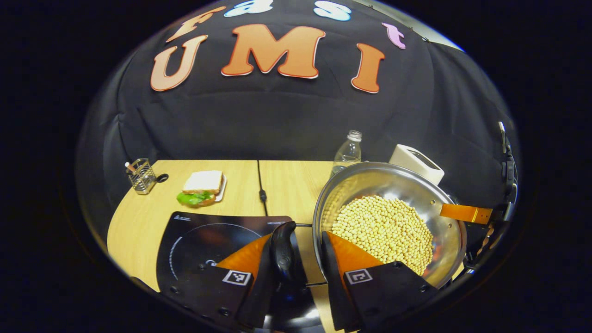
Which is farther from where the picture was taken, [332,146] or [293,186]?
[332,146]

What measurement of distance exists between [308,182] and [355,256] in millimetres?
361

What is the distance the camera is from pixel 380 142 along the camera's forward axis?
0.69m

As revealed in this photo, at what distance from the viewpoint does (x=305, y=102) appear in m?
0.52

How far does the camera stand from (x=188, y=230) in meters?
0.20

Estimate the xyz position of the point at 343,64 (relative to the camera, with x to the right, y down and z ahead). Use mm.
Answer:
(196, -488, 440)

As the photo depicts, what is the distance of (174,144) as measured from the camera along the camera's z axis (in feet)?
1.68

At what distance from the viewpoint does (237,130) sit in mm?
536

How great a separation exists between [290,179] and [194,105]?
1.692 feet

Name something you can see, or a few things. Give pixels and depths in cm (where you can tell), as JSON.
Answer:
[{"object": "sandwich plate", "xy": [203, 187], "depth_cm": 33.8}, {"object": "black induction cooktop", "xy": [203, 236]}, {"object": "wooden table", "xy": [138, 222]}, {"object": "wire holder", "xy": [141, 175]}, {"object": "cable", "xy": [262, 191]}]

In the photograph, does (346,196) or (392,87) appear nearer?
(346,196)

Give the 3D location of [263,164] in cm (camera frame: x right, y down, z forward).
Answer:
(-11.4, -1.6, 51.5)

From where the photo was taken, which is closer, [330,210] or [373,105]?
[330,210]

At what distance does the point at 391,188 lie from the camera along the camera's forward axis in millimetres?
217

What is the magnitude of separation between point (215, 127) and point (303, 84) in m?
0.39

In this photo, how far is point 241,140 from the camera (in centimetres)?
56.3

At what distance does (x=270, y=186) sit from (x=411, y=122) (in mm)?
868

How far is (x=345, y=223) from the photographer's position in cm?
17.6
